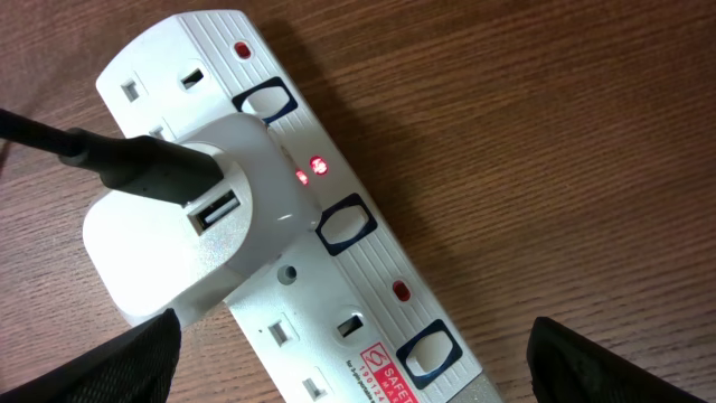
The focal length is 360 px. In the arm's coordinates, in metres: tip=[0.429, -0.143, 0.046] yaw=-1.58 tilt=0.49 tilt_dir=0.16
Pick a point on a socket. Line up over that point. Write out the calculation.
Socket: at (369, 258)
Spot straight below the gripper: (362, 305)
Gap right in the picture ~ 0.002 m
Gap up in the picture ~ 0.016 m
Picture right, in the arm's axes = (cos(yaw), sin(yaw)) = (cos(-1.58), sin(-1.58)) = (-0.009, -1.000)
Picture up, in the arm's axes = (-sin(yaw), cos(yaw)) = (1.000, -0.009)
Move = gap right * picture right + gap up * picture up = 0.002 * (-0.009, -1.000) + 0.016 * (1.000, -0.009) = (0.016, -0.002) m
New position = tip + move = (0.429, -0.143) + (0.016, -0.002) = (0.445, -0.145) m
Distance to move = sqrt(0.016**2 + (-0.002)**2) = 0.016 m
Lined up before moving (within 0.02 m)? 0.016 < 0.02, so yes
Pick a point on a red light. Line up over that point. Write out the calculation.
Red light: at (316, 168)
Spot straight below the gripper: (362, 305)
Gap right in the picture ~ -0.017 m
Gap up in the picture ~ 0.049 m
Picture right, in the arm's axes = (cos(yaw), sin(yaw)) = (cos(-1.58), sin(-1.58)) = (-0.009, -1.000)
Picture up, in the arm's axes = (-sin(yaw), cos(yaw)) = (1.000, -0.009)
Move = gap right * picture right + gap up * picture up = -0.017 * (-0.009, -1.000) + 0.049 * (1.000, -0.009) = (0.049, 0.017) m
New position = tip + move = (0.429, -0.143) + (0.049, 0.017) = (0.478, -0.126) m
Distance to move = sqrt(0.049**2 + 0.017**2) = 0.052 m
Lined up before moving (within 0.02 m)? 0.052 >= 0.02, so no
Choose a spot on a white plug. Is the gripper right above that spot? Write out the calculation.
White plug: at (168, 252)
Spot straight below the gripper: (362, 305)
Gap right in the picture ~ -0.053 m
Gap up in the picture ~ 0.021 m
Picture right, in the arm's axes = (cos(yaw), sin(yaw)) = (cos(-1.58), sin(-1.58)) = (-0.009, -1.000)
Picture up, in the arm's axes = (-sin(yaw), cos(yaw)) = (1.000, -0.009)
Move = gap right * picture right + gap up * picture up = -0.053 * (-0.009, -1.000) + 0.021 * (1.000, -0.009) = (0.021, 0.053) m
New position = tip + move = (0.429, -0.143) + (0.021, 0.053) = (0.450, -0.090) m
Distance to move = sqrt(0.021**2 + 0.053**2) = 0.057 m
Lined up (within 0.02 m)? 0.057 >= 0.02, so no
